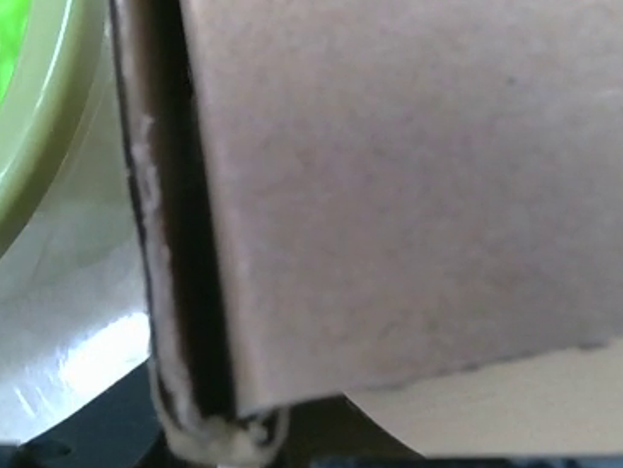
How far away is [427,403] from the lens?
26.4 cm

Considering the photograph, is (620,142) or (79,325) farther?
(79,325)

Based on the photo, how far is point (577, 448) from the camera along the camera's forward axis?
26.0 cm

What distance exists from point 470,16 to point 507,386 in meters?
0.233

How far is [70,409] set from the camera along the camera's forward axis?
27.2cm

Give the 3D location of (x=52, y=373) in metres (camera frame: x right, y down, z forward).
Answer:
(-0.108, 0.058, 0.273)

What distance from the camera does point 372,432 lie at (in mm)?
78

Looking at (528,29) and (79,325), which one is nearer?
(528,29)

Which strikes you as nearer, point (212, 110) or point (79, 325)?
point (212, 110)

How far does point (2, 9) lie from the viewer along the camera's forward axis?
0.146 meters

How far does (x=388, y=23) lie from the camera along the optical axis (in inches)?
2.01

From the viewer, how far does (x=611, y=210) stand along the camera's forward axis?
0.164 feet

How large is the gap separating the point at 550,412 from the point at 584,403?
0.013 meters

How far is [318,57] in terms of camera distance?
0.051 m

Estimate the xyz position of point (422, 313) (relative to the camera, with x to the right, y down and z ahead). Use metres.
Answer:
(0.008, 0.006, 0.049)

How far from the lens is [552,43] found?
5.1 cm

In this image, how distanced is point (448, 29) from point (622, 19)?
0.013 m

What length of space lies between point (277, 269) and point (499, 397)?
233 mm

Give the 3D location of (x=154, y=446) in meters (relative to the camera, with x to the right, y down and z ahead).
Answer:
(-0.017, 0.023, 0.073)

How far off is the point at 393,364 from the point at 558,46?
2.7 centimetres

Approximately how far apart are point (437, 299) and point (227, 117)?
0.021 m
